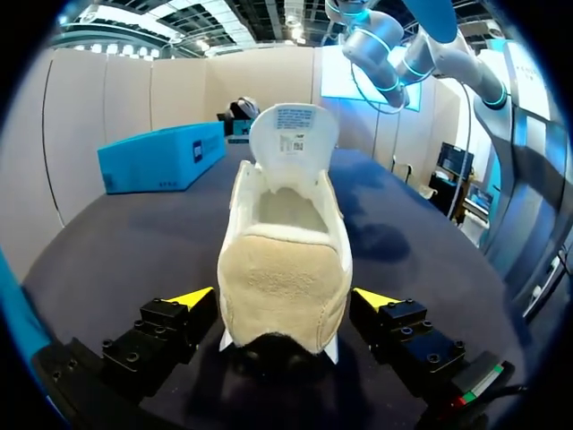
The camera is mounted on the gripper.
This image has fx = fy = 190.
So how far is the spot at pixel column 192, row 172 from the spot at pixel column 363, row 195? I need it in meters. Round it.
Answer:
0.42
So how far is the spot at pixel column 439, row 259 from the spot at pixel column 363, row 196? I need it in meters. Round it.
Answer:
0.22
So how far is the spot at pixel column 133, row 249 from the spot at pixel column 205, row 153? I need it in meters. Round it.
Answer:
0.37
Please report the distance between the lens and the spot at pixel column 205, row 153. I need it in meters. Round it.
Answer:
0.49
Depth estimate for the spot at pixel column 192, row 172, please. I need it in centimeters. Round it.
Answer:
43
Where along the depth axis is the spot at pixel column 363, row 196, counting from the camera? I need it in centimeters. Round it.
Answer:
40
